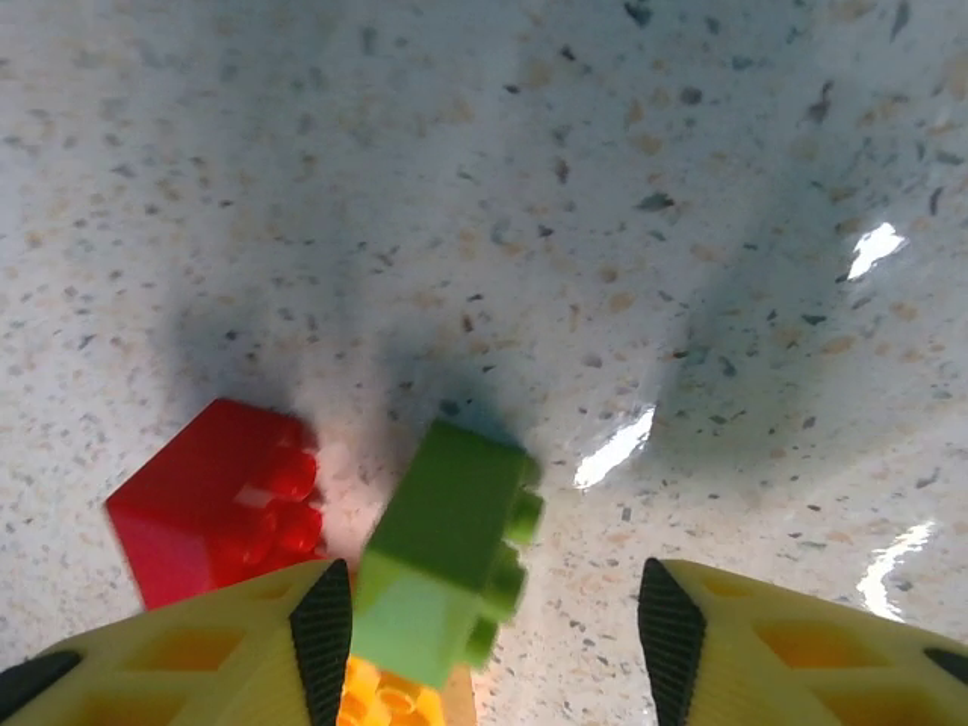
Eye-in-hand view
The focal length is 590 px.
Q1. To place a cup beside the red brick @ x=204, y=516 on the side away from the green brick @ x=446, y=552, should it go left or right of the red brick @ x=204, y=516 in the image? Answer in JSON.
A1. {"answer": "left"}

Q2. If this photo were rotated 90 degrees clockwise, would the red brick @ x=204, y=516 end up nearer the bottom or top? Answer in JSON.
A2. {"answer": "top"}

